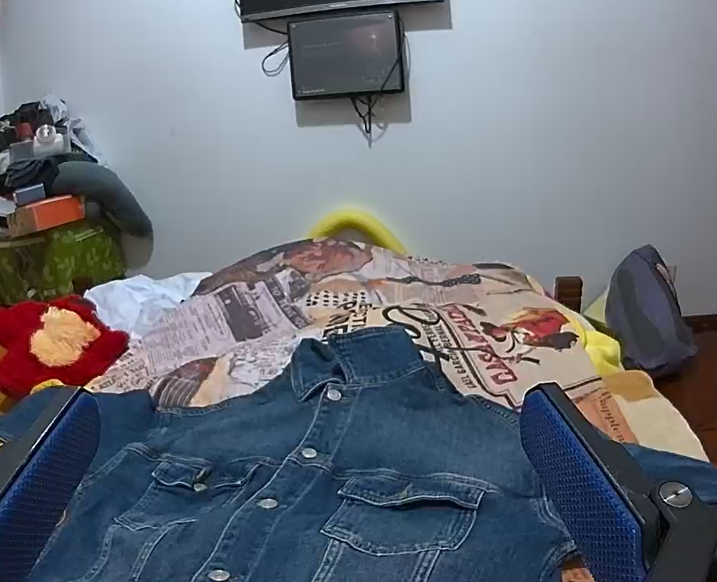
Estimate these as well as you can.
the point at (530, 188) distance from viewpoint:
1.73 m
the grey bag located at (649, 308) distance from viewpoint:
1.56 m
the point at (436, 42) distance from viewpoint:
1.59 m
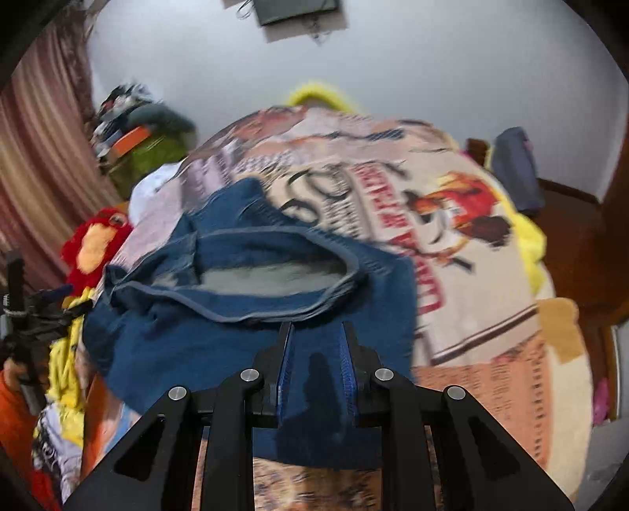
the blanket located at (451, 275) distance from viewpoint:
0.23 m
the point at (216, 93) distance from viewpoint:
1.12 m
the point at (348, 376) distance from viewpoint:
0.08 m
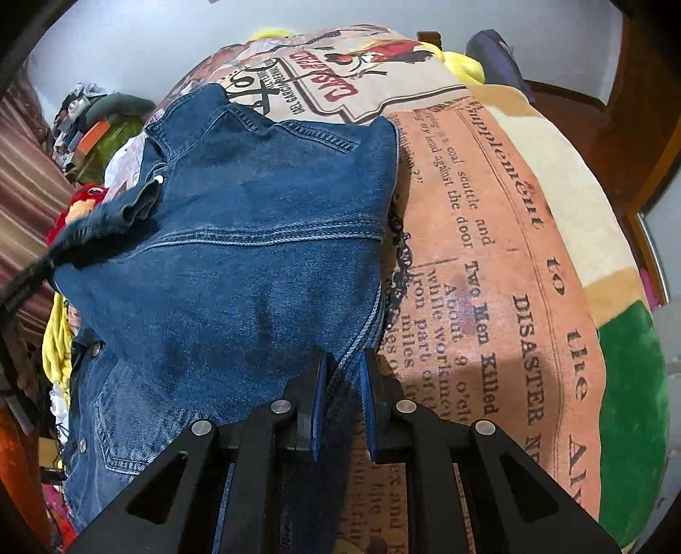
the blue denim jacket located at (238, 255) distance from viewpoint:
0.14 m
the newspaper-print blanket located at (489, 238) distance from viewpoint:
0.13 m
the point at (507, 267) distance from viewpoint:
0.12 m
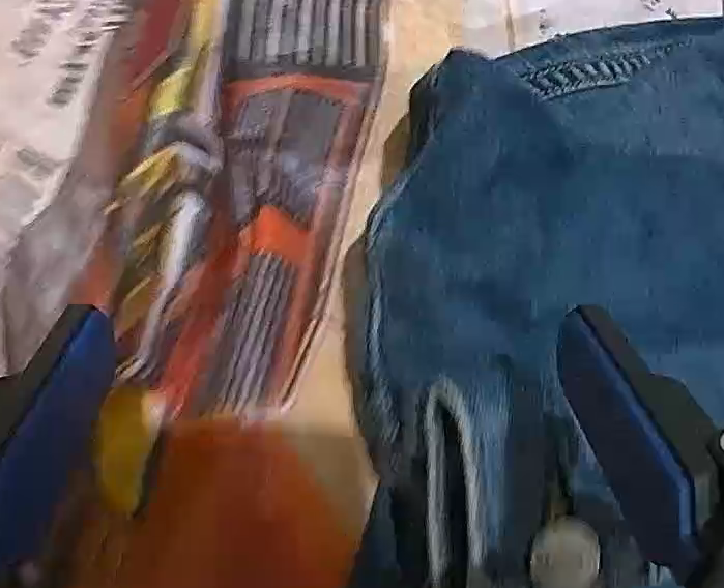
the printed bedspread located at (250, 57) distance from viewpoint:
0.19 m
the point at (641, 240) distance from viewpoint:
0.17 m
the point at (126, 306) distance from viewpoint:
0.17 m
